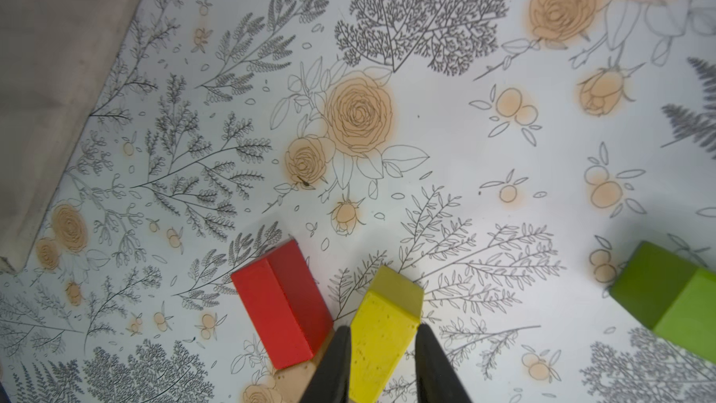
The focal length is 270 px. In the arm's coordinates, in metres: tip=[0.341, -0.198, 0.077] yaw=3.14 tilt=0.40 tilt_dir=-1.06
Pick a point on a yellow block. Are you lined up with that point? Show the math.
Yellow block: at (389, 312)
Spot straight below the gripper: (401, 265)
Gap right in the image ≈ -0.002 m
Gap up in the image ≈ -0.011 m
Image right, in the arm's axes = (cos(yaw), sin(yaw)) = (cos(3.14), sin(3.14)) = (-1.000, 0.002)
Image up, in the arm's axes = (-sin(yaw), cos(yaw)) = (-0.002, -1.000)
Move = gap right × image right + gap up × image up = -0.002 × (-1.000, 0.002) + (-0.011) × (-0.002, -1.000) = (0.002, 0.011) m
New position = tip + move = (0.341, -0.198) + (0.002, 0.011) = (0.343, -0.187) m
Distance to move = √(0.002² + 0.011²) = 0.011 m
Lined up (within 0.02 m)? 0.011 < 0.02, so yes
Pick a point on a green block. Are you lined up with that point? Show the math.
Green block: at (694, 307)
Spot straight below the gripper: (401, 265)
Gap right in the image ≈ 0.116 m
Gap up in the image ≈ 0.005 m, ignoring height (the point only appears below the landing spot because of the viewpoint)
Image right, in the arm's axes = (cos(yaw), sin(yaw)) = (cos(3.14), sin(3.14)) = (-1.000, 0.002)
Image up, in the arm's axes = (-sin(yaw), cos(yaw)) = (-0.002, -1.000)
Move = gap right × image right + gap up × image up = 0.116 × (-1.000, 0.002) + 0.005 × (-0.002, -1.000) = (-0.116, -0.005) m
New position = tip + move = (0.341, -0.198) + (-0.116, -0.005) = (0.225, -0.203) m
Distance to move = √((-0.116)² + (-0.005)²) = 0.116 m
Lined up (within 0.02 m)? 0.116 ≥ 0.02, so no
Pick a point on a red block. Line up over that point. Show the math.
Red block: at (276, 287)
Spot straight below the gripper: (401, 265)
Gap right in the image ≈ -0.064 m
Gap up in the image ≈ -0.006 m
Image right, in the arm's axes = (cos(yaw), sin(yaw)) = (cos(3.14), sin(3.14)) = (-1.000, 0.002)
Image up, in the arm's axes = (-sin(yaw), cos(yaw)) = (-0.002, -1.000)
Move = gap right × image right + gap up × image up = -0.064 × (-1.000, 0.002) + (-0.006) × (-0.002, -1.000) = (0.064, 0.006) m
New position = tip + move = (0.341, -0.198) + (0.064, 0.006) = (0.405, -0.192) m
Distance to move = √(0.064² + 0.006²) = 0.064 m
Already lined up (within 0.02 m)? 0.064 ≥ 0.02, so no
